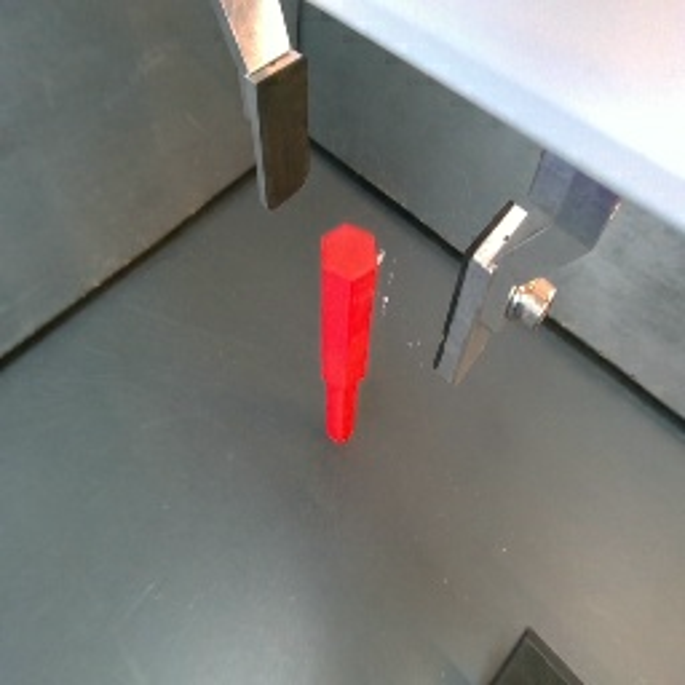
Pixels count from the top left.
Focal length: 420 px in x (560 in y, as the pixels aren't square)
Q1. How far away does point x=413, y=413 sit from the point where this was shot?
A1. Approximately 9 in.

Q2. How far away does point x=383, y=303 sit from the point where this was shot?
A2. Approximately 11 in.

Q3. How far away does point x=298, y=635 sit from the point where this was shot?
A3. Approximately 7 in.

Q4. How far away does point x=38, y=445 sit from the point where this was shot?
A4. Approximately 9 in.

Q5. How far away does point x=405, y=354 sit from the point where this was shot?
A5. Approximately 10 in.

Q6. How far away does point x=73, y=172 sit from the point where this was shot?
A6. Approximately 10 in.

